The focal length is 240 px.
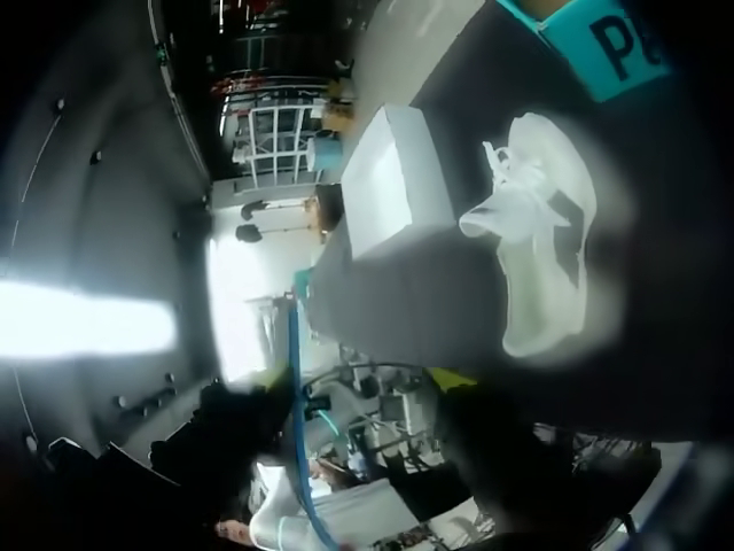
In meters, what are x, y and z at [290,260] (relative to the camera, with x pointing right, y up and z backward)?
(-1.328, 0.327, -4.543)

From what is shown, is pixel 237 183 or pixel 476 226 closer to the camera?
pixel 476 226

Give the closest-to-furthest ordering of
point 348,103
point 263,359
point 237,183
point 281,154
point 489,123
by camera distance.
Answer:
point 489,123 → point 263,359 → point 348,103 → point 281,154 → point 237,183

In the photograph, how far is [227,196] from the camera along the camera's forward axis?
4343 mm

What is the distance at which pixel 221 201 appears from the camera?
4306 millimetres

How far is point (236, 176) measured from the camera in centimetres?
448.7

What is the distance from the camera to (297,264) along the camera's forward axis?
4.56m

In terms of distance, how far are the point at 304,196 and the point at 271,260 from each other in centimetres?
146.3

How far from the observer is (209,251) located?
4118mm

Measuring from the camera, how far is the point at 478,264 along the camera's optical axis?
39.2 cm

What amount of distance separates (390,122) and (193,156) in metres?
4.70

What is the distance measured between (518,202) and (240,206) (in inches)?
202.54

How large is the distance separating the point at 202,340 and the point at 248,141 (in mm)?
3793

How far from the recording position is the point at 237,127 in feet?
10.87

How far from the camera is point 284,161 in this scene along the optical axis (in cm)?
409.2

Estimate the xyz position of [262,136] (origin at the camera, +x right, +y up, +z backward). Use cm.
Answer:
(-163.2, 235.8, -332.5)

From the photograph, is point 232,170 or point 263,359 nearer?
point 263,359

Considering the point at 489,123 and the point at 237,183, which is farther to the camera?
the point at 237,183

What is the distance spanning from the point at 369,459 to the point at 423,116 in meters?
2.28

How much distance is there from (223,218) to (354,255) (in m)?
4.63

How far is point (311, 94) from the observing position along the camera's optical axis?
2547 millimetres

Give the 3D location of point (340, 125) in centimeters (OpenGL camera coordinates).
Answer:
(-26.4, 204.7, -281.8)

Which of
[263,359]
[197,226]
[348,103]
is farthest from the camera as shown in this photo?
[197,226]
